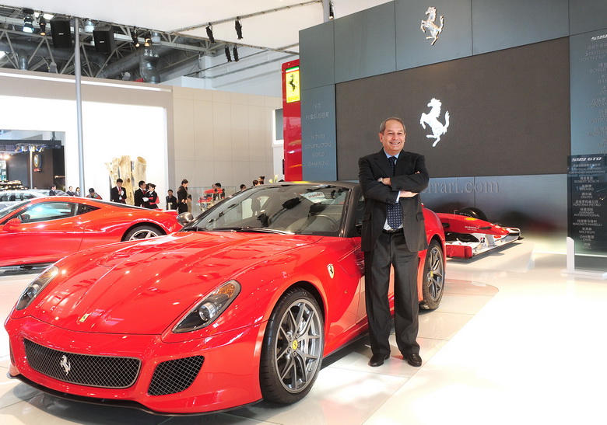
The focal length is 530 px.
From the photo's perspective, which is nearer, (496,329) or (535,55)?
(496,329)

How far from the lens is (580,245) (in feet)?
21.9

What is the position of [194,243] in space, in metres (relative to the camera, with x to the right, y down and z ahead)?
(-0.66, 0.19, 3.24)

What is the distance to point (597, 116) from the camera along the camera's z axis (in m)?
7.56

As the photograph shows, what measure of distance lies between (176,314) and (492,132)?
8.21 metres

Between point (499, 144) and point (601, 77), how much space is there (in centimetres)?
203

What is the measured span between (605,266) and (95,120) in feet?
58.9

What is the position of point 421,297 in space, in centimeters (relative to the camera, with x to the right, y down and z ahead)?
(98, 71, 443)

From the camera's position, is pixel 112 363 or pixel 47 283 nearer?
pixel 112 363

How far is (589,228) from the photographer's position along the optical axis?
6555 mm

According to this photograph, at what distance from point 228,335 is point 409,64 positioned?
9.08 metres

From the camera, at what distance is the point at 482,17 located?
927cm

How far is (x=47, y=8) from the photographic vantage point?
40.1 ft

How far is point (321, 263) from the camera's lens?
2.98 m

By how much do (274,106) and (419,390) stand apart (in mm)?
23204

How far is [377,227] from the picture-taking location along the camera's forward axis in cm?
329

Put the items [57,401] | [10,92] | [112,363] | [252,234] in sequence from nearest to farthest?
[112,363], [57,401], [252,234], [10,92]

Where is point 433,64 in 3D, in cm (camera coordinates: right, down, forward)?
(246, -280, 1004)

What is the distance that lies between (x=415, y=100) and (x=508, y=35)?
6.81 ft

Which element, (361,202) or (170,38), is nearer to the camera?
(361,202)

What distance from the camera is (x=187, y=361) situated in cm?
228

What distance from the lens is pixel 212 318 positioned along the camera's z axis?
2.37m

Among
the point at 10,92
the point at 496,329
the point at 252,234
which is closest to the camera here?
the point at 252,234
